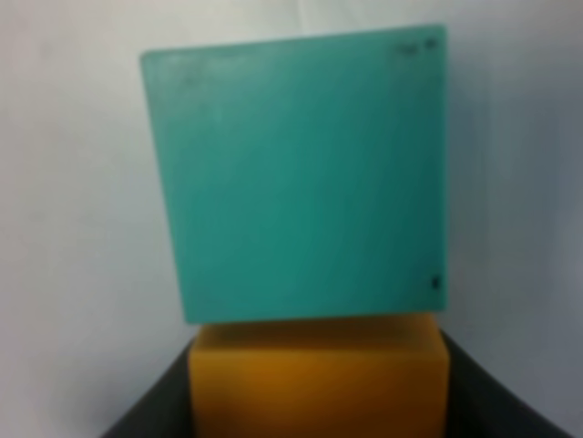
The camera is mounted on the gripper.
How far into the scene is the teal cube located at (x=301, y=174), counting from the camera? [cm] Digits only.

8.3

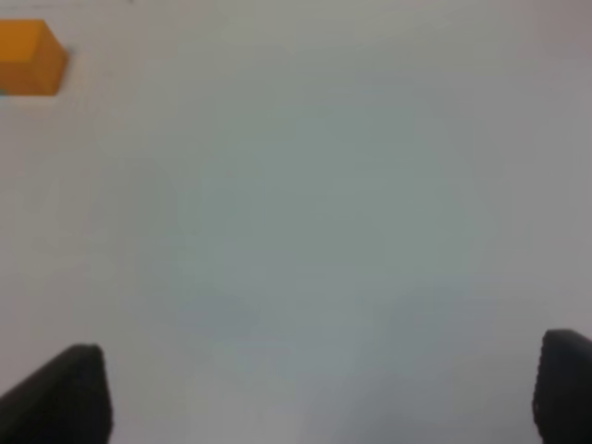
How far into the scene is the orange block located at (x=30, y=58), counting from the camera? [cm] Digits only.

39.1

